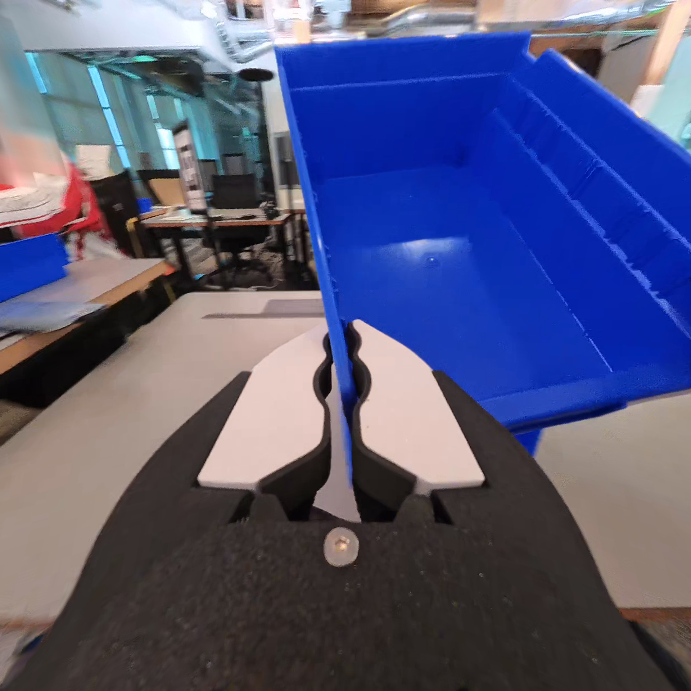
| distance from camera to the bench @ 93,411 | 46.7 cm. |
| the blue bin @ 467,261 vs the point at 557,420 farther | The blue bin @ 467,261. |
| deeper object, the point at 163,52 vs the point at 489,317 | The point at 163,52. |
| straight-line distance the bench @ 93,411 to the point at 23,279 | 41.8 cm. |
